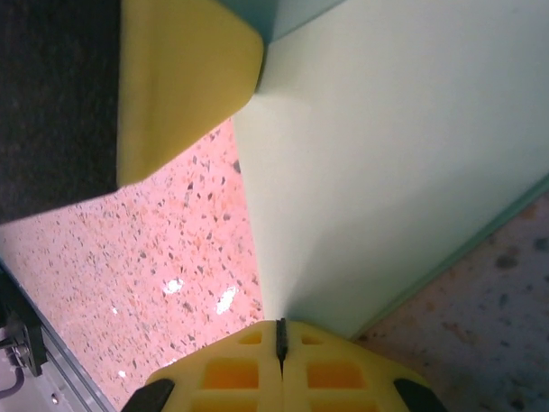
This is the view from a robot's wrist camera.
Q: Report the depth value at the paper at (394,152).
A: 65 mm
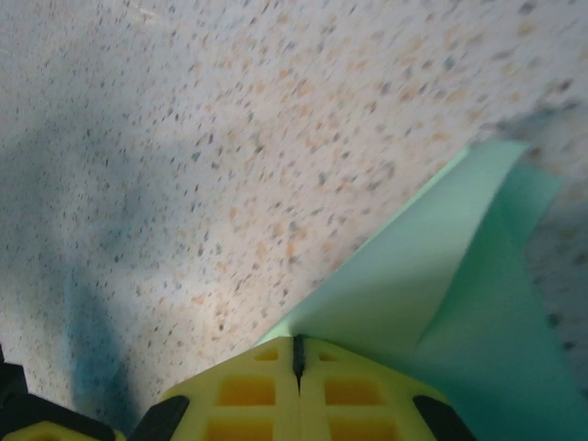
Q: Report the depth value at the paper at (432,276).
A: 76 mm
